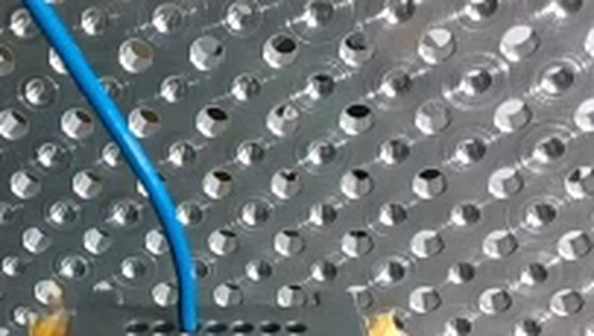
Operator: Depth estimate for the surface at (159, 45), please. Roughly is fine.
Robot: About 24 centimetres
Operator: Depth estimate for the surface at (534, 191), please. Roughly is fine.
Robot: About 25 centimetres
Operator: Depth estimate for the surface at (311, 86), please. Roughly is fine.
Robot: About 24 centimetres
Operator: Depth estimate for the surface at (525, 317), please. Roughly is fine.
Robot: About 27 centimetres
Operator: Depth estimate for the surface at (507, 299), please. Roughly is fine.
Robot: About 27 centimetres
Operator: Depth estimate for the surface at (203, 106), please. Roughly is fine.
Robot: About 25 centimetres
